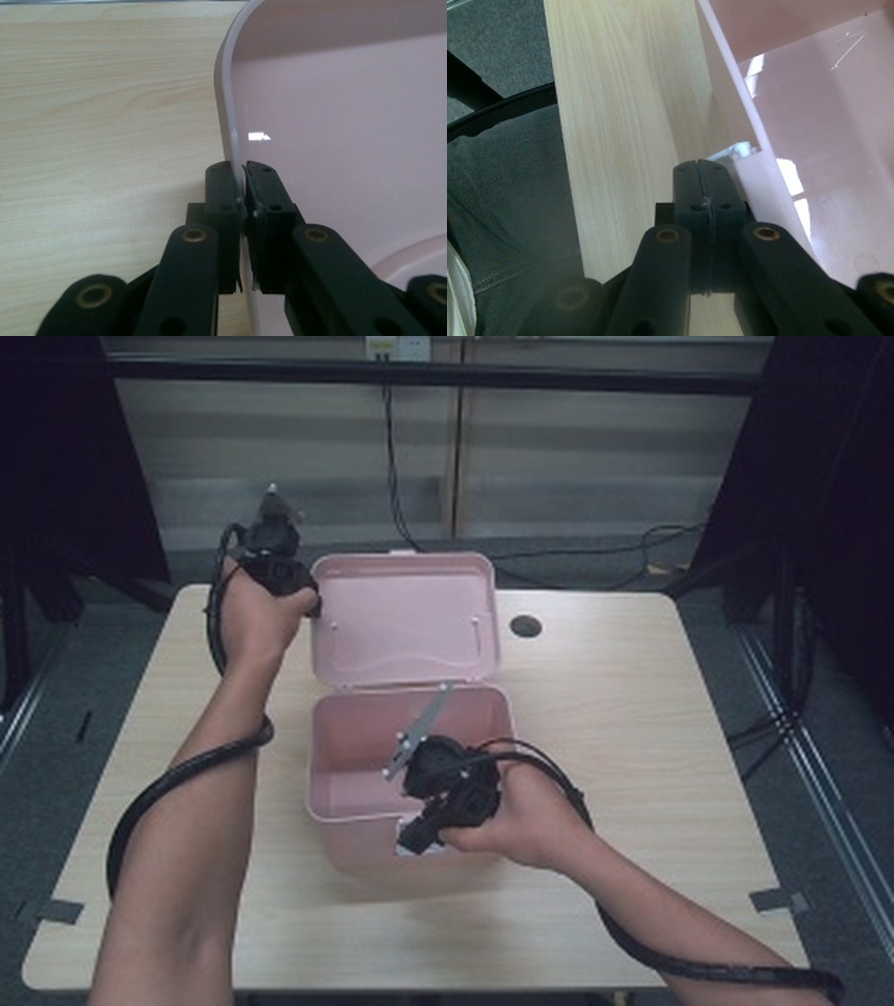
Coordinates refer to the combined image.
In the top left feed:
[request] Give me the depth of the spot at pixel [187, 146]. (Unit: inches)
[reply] 10.9 inches
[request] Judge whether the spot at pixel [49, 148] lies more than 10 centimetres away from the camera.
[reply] yes
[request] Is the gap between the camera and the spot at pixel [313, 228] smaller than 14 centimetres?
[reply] yes
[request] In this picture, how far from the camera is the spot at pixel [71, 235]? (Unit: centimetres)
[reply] 23.8 centimetres
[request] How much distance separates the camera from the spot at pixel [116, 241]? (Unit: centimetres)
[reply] 24.5 centimetres
